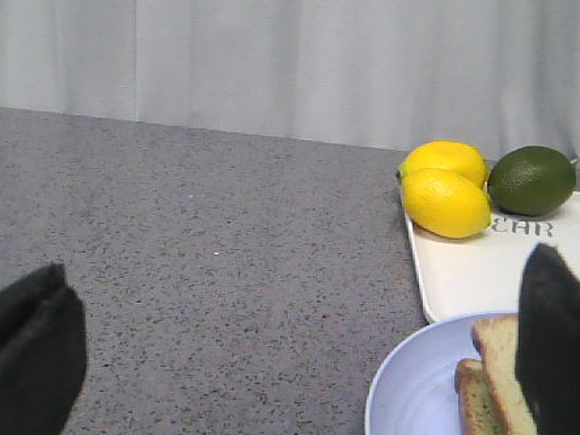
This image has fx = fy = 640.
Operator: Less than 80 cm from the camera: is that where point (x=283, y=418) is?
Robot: Yep
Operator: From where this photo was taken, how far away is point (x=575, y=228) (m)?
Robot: 0.604 m
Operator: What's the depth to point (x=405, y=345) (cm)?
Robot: 38.0 cm
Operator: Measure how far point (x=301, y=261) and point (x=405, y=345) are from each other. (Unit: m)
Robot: 0.149 m
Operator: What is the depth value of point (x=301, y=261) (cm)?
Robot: 51.2 cm
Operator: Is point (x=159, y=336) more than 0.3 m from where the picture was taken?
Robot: Yep
